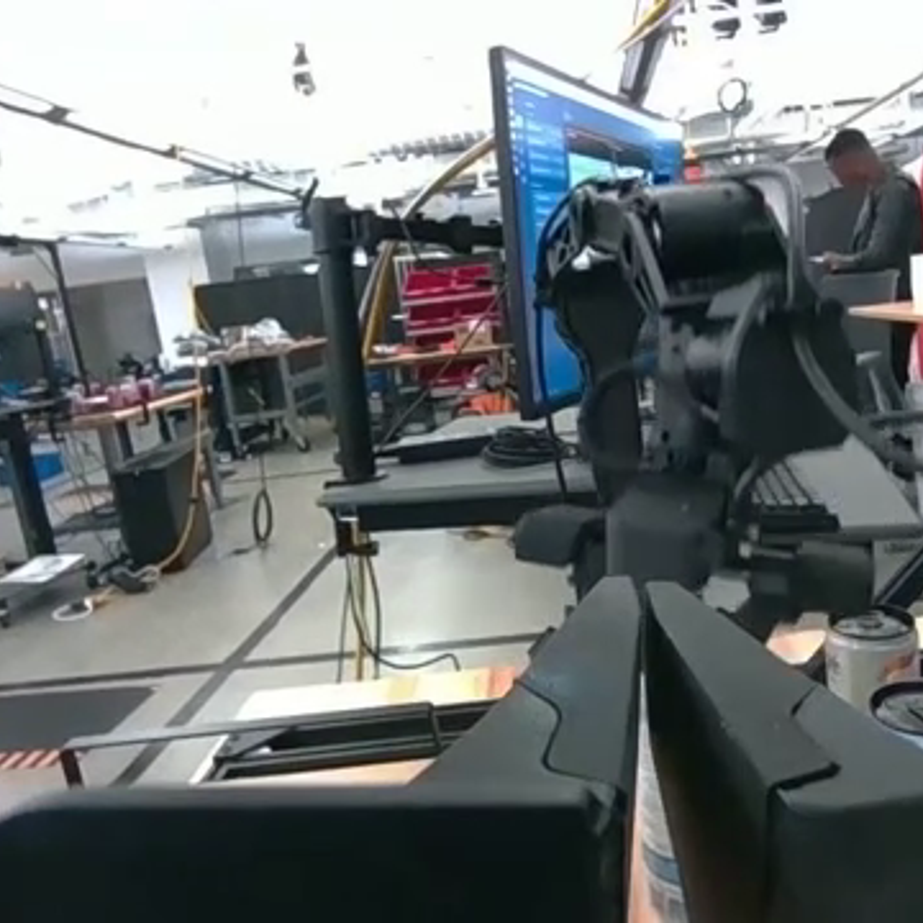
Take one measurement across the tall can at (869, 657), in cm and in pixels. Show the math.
Real span ≈ 5.4 cm
Edges: (827, 661), (917, 654)
Apparent span = √((917 - 827)² + (661 - 654)²) = 90 px
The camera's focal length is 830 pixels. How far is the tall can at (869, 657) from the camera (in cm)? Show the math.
Distance = focal length · real span / apparent span = 830 · 5.4 / 90 = 49.8 cm
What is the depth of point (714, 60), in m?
4.840
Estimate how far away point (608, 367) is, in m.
0.639
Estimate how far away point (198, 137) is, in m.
4.835
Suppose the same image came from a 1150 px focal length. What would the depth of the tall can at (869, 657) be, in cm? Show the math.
Distance = focal length · real span / apparent span = 1150 · 5.4 / 90 = 69.0 cm
